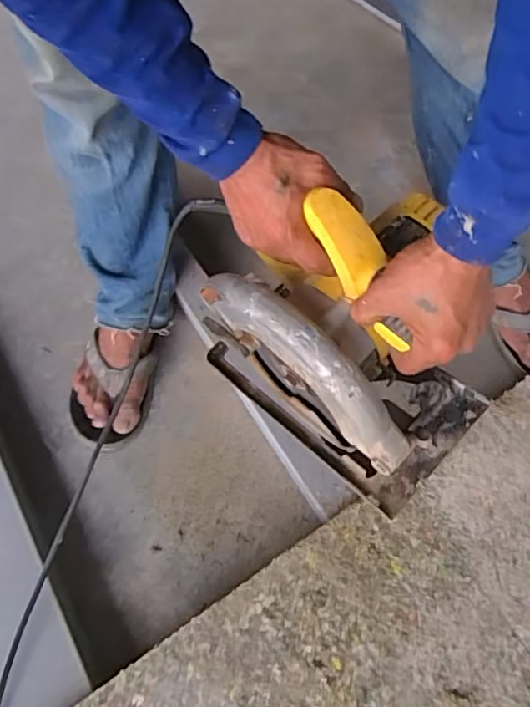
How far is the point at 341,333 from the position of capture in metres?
0.46

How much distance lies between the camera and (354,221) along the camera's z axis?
43.1 cm

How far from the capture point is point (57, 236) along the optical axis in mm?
908

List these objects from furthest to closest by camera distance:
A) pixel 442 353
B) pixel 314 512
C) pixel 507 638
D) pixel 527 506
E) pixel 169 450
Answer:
1. pixel 169 450
2. pixel 314 512
3. pixel 527 506
4. pixel 507 638
5. pixel 442 353

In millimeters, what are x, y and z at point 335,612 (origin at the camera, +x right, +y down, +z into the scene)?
(72, 259, 558)

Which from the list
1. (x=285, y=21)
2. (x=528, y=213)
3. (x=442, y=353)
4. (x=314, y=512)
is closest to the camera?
(x=528, y=213)

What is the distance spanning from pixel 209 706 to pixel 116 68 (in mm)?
545

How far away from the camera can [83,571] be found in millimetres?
660

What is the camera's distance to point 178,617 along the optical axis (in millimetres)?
626

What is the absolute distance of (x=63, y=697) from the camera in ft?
1.81

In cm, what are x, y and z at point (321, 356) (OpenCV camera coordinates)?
(4.4, 0.2, 42.5)

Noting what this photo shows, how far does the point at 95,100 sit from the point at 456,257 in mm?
342

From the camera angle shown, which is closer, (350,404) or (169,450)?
(350,404)

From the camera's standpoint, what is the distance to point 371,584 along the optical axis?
569mm

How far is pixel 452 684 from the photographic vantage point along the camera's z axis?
1.707 ft

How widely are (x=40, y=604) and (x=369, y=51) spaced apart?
1131 mm

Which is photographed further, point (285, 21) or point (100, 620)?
point (285, 21)

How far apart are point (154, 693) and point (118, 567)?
156 mm

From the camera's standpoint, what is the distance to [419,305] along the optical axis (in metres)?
0.40

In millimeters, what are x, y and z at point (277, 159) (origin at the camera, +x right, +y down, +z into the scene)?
(10, -151, 420)

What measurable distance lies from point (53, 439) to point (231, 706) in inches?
15.65

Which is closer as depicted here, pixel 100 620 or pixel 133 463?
pixel 100 620

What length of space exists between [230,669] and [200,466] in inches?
9.41
